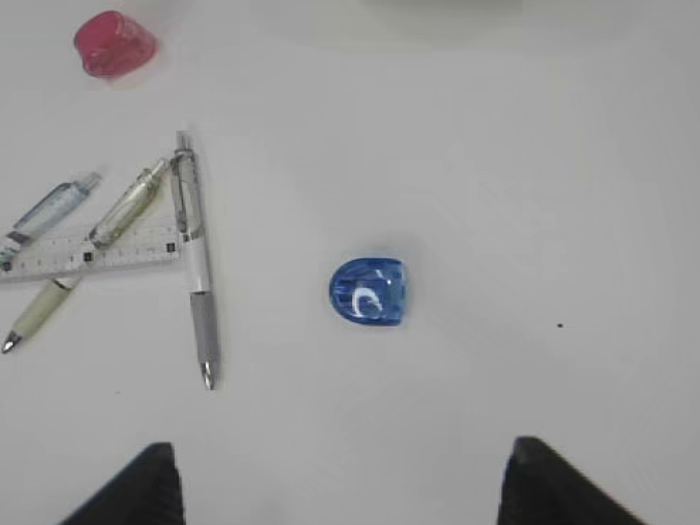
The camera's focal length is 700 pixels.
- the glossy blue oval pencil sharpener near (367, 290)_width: 4.0 cm
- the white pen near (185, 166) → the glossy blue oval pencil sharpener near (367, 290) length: 12.9 cm
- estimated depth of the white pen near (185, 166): 40.0 cm
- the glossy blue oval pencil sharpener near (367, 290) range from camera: 37.1 cm
